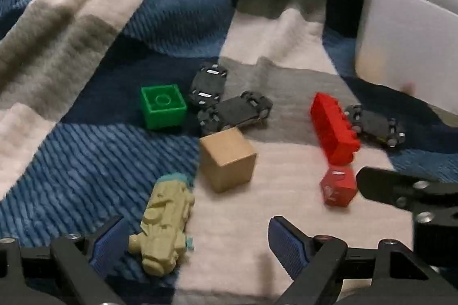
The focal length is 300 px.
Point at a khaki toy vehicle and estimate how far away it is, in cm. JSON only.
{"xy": [165, 222], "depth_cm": 16.4}
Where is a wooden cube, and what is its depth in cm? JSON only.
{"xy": [227, 162], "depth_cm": 19.4}
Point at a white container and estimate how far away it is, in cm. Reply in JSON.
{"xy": [433, 55], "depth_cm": 27.8}
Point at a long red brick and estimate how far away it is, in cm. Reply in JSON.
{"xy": [333, 127], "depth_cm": 23.0}
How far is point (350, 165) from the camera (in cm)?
23.0
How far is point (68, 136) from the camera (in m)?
0.244
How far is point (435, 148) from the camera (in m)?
0.250
